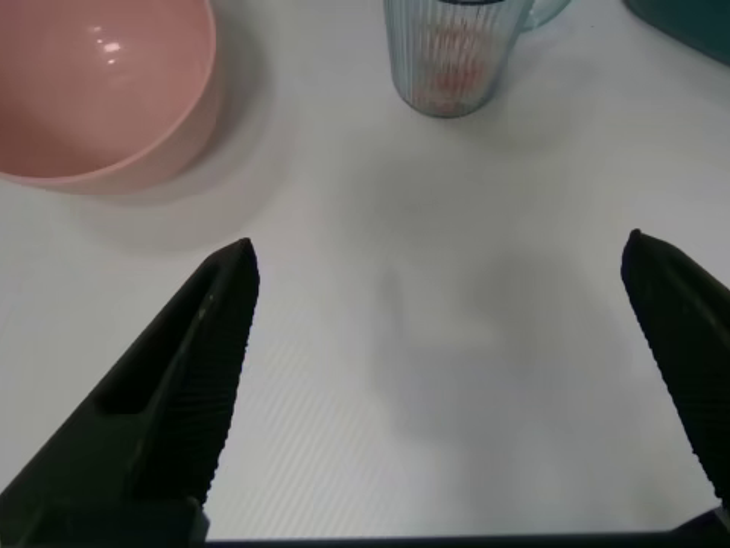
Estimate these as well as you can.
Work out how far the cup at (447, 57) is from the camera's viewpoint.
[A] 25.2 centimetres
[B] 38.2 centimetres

[A] 25.2 centimetres

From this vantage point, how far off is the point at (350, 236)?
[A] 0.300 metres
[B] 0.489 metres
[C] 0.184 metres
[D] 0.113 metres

[A] 0.300 metres

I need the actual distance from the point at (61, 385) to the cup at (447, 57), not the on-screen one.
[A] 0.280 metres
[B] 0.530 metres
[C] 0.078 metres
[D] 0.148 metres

[A] 0.280 metres

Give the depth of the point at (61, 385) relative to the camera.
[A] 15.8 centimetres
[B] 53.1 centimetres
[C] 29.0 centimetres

[C] 29.0 centimetres

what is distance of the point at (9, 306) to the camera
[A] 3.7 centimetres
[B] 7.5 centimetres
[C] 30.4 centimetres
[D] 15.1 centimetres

[C] 30.4 centimetres

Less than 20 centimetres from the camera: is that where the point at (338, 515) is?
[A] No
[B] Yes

[A] No

